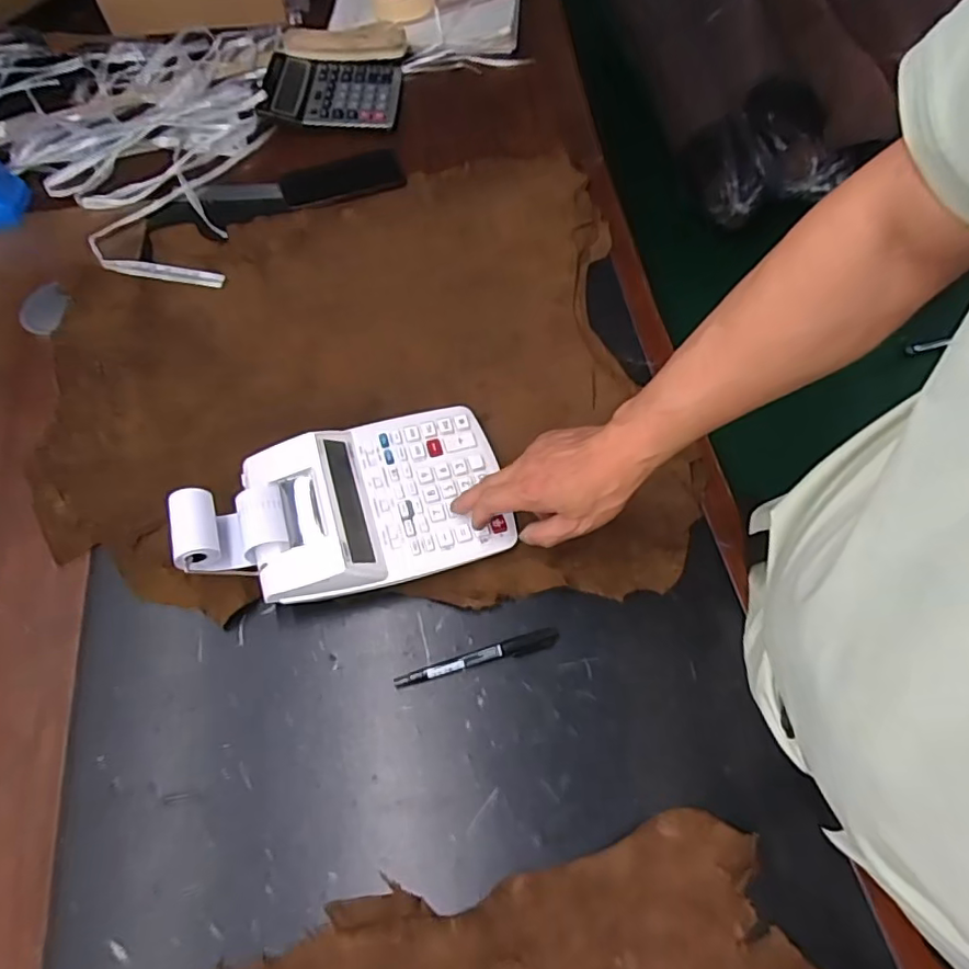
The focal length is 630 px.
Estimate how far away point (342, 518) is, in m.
0.522
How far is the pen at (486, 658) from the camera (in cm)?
52.0
